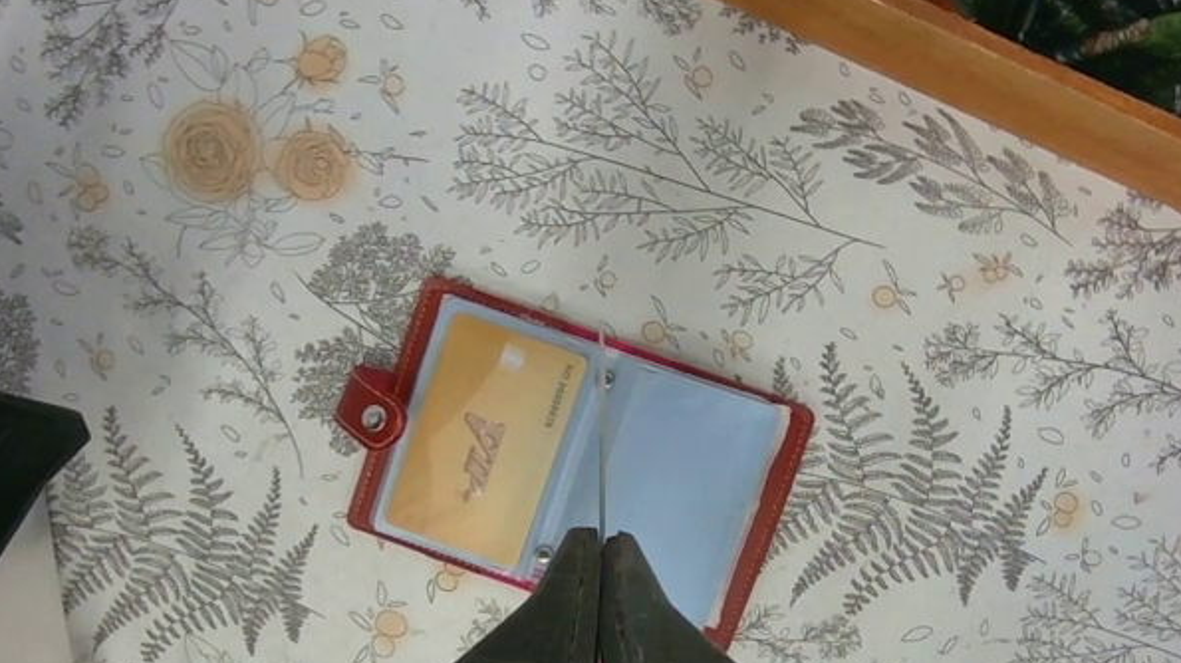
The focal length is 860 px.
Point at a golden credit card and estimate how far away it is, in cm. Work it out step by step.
Pixel: (503, 386)
Edges: (445, 544), (521, 335)
Size in pixels = √((521 - 445)² + (544 - 335)²) = 222 px
Actual size ≈ 8.5 cm
Distance = focal length · actual size / size in pixels = 860 · 8.5 / 222 = 32.9 cm
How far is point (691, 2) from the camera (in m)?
0.317
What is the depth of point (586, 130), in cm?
32.4
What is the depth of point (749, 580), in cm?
33.3
